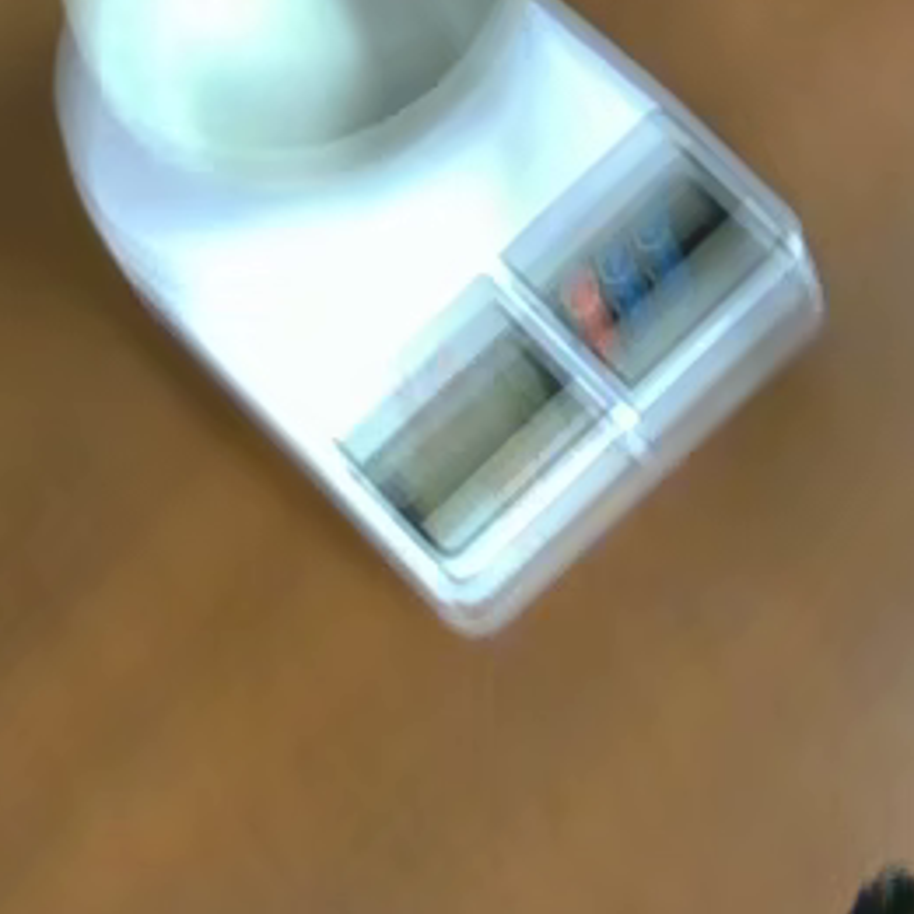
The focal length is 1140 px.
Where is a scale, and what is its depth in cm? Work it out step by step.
Position in the image: (502, 306)
Edges: (226, 388), (600, 35)
Span in the image = sqrt((600 - 226)**2 + (388 - 35)**2) = 514 px
Real span ~ 16.0 cm
Distance from the camera = focal length * real span / span in the image = 1140 * 16.0 / 514 = 35.5 cm
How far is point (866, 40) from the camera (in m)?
0.364
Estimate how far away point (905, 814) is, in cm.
32.0
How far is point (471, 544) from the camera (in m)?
0.333
